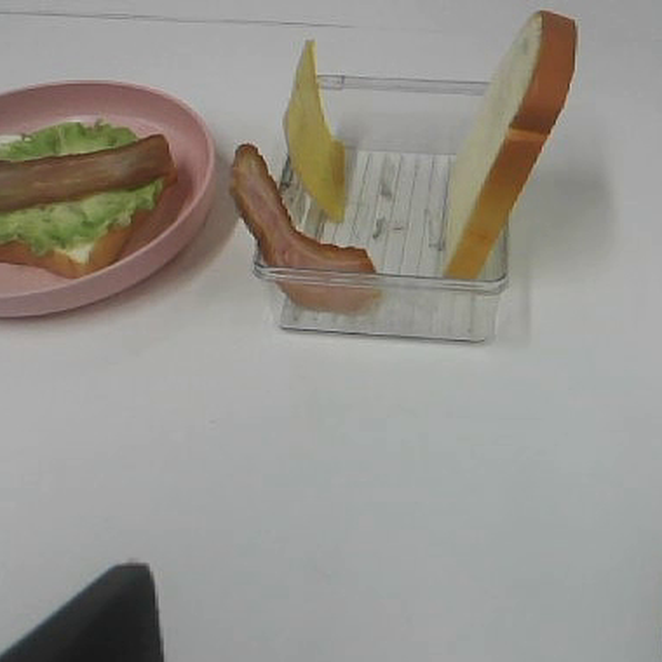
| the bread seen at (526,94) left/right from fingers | Right by 6.7 cm |
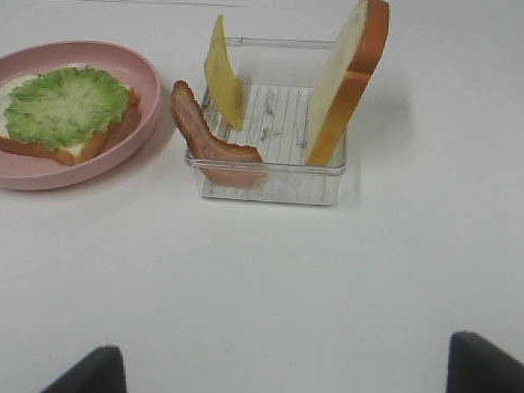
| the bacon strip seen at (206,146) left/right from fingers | Left by 5.3 cm |
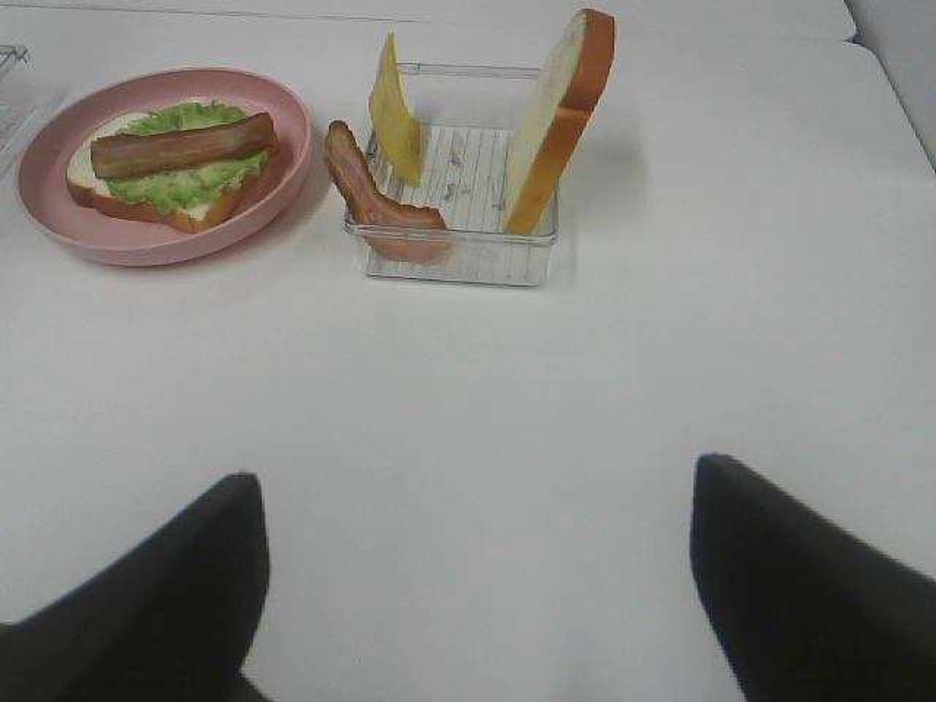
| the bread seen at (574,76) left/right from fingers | Right by 6.7 cm |
